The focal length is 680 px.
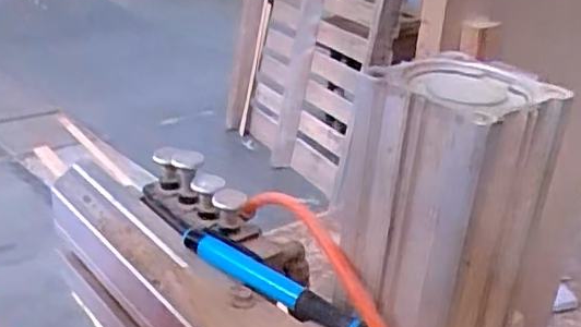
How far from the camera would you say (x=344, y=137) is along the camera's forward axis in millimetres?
2378

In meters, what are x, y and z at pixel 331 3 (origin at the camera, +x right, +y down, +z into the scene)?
(0.120, -0.467, 1.987)

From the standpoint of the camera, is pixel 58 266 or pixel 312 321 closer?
pixel 312 321

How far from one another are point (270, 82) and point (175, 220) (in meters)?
2.004

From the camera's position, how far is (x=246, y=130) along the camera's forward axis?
2708 millimetres

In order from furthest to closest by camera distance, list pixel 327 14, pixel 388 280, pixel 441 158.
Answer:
1. pixel 327 14
2. pixel 388 280
3. pixel 441 158

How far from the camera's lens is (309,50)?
7.112 ft

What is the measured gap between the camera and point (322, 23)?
6.950ft

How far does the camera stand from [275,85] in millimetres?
2325

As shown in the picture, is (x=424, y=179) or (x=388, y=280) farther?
(x=388, y=280)

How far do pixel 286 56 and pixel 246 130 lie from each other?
22.86 inches

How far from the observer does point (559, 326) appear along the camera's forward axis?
49.80 inches

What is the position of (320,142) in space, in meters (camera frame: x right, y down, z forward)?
(0.107, -0.076, 2.432)

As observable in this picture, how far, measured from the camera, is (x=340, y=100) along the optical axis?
2.264 meters

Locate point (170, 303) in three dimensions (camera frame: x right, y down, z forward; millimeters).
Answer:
(-59, 69, 337)

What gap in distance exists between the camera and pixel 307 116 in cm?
239.5

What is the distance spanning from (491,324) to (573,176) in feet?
1.206

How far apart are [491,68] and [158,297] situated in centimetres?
19.5

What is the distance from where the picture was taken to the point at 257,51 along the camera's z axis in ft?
6.879

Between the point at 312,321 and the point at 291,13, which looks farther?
the point at 291,13

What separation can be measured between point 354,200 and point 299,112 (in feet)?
6.607

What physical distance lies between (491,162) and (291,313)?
12.1cm

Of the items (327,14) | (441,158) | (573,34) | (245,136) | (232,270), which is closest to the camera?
(441,158)
